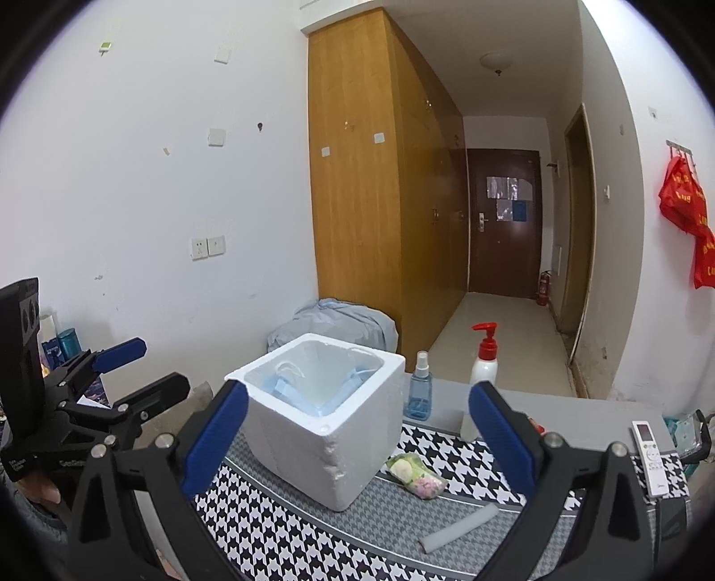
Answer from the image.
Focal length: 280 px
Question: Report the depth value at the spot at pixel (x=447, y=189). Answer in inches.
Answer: approximately 90.4 inches

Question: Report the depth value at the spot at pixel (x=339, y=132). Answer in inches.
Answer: approximately 55.1 inches

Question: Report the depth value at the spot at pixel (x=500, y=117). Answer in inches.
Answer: approximately 107.7 inches

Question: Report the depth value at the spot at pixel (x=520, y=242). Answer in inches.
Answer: approximately 124.7 inches

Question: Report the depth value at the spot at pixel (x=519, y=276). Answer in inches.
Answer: approximately 130.0 inches

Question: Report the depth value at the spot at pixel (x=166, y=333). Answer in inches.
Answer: approximately 37.6 inches

